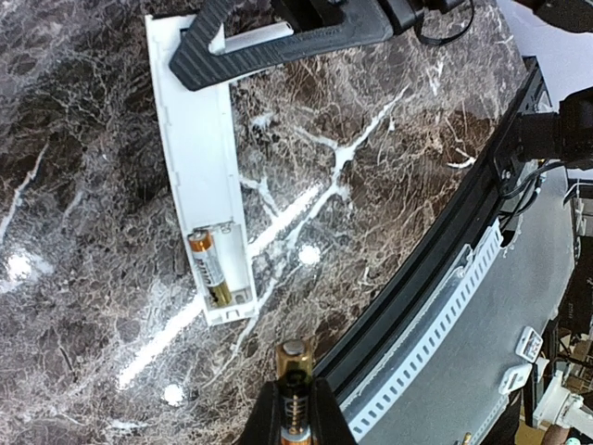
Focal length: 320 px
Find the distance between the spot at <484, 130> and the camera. The depth is 314 millimetres.
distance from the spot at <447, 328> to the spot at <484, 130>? About 232 millimetres apart.
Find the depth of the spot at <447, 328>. I'd estimate 312 millimetres.
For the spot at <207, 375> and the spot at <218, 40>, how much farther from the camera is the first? Around 96 millimetres, I think.
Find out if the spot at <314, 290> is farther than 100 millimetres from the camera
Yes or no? Yes
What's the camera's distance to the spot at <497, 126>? 329 millimetres.
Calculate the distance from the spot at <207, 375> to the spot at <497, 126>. Close to 413 millimetres.
